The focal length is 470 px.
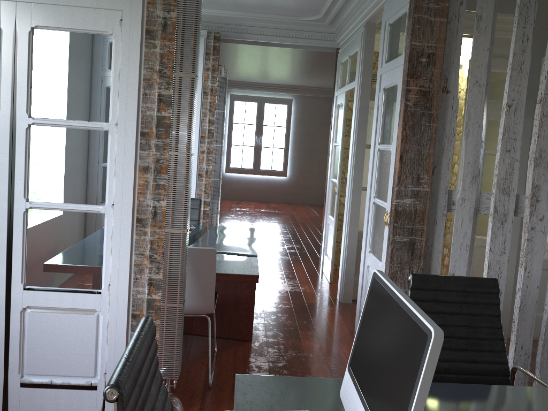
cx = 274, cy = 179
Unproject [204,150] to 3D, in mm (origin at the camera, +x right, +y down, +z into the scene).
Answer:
(-816, -338, 5539)

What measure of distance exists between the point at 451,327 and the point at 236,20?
4488 millimetres

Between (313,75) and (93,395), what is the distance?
8.30 meters

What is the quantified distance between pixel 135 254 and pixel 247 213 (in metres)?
7.70

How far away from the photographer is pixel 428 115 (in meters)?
2.40

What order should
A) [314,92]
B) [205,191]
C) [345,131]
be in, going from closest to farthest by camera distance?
[205,191], [345,131], [314,92]

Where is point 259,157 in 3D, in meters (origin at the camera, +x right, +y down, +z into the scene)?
(-0.36, -0.54, 12.02)

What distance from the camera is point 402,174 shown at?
241 centimetres

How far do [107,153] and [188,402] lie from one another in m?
1.55

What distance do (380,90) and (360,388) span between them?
2.92 metres

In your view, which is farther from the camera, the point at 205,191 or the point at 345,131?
the point at 345,131

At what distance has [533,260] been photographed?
2.54 meters

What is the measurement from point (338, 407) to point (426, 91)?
1.55m

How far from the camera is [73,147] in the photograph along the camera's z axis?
8.00 ft

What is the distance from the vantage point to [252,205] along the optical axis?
37.6 feet

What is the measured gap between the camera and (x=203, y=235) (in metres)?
4.41

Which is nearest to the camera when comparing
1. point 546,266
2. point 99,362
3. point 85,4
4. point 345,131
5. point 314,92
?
point 85,4

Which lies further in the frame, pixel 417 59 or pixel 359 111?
pixel 359 111

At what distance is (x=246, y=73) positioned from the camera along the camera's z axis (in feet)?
33.9

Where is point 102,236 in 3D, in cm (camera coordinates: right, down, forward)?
(-90, 30, 249)

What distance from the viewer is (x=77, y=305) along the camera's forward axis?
8.18ft

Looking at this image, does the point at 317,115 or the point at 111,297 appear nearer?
the point at 111,297

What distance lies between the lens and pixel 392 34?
3.67 meters
